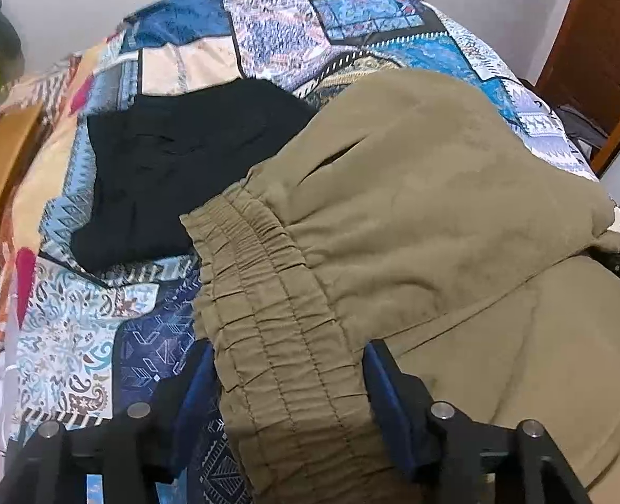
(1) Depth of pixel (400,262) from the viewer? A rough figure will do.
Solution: Estimated at 12cm.
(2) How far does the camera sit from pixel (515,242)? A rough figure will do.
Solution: That's 12cm.
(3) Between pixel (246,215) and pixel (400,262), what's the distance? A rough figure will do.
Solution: They're about 10cm apart.
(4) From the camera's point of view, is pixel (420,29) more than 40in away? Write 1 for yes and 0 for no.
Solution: 0
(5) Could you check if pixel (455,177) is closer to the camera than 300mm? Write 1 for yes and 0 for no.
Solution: 1
